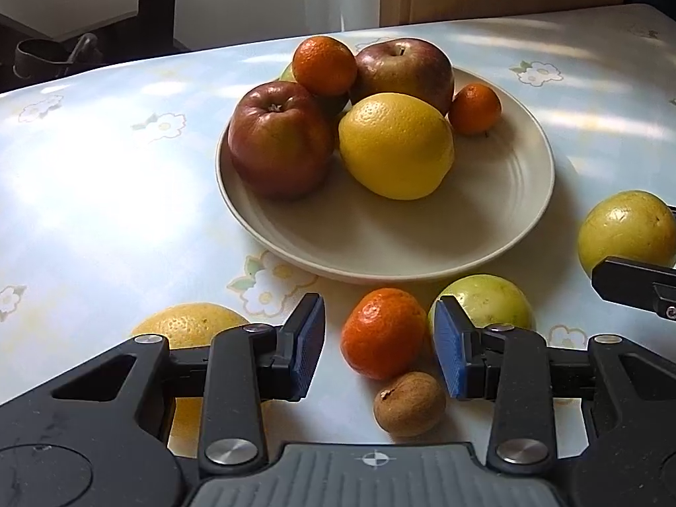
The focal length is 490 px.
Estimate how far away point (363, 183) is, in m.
0.263
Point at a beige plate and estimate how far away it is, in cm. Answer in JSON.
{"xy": [343, 232], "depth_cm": 26.5}
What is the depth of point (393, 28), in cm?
45.9
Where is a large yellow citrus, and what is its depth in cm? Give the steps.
Position in the image: (394, 143)
Edges: (339, 146), (453, 146)
Span in pixels = 453 − 339 = 114 px
Physical span ≈ 6.0 cm
Depth = focal length × physical span ÷ span in pixels = 490 × 6.0 ÷ 114 = 25.8 cm
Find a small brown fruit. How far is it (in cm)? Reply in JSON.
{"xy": [410, 405], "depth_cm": 17.8}
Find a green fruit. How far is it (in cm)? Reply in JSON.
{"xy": [634, 226], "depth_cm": 18.3}
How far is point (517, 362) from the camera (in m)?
0.089
